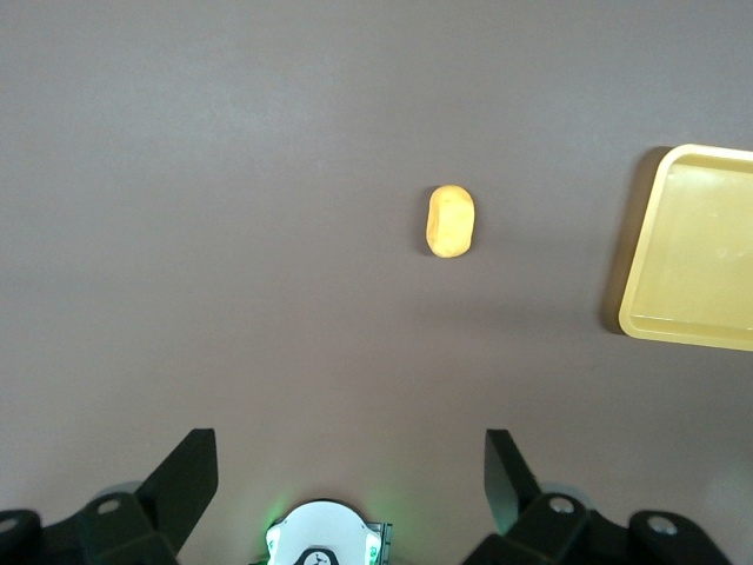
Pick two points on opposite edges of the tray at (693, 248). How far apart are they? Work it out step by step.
Real span ~ 26.6 cm
Edge pixels: (684, 343), (706, 146)
Span in the image = sqrt((706 - 684)**2 + (343 - 146)**2) = 198 px
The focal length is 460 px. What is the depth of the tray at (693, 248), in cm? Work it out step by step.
Depth = focal length * real span / span in the image = 460 * 26.6 / 198 = 61.8 cm
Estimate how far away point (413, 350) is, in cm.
66.6
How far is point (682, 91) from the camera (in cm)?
57.1
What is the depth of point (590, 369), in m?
0.669
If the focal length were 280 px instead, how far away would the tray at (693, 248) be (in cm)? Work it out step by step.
Depth = focal length * real span / span in the image = 280 * 26.6 / 198 = 37.6 cm
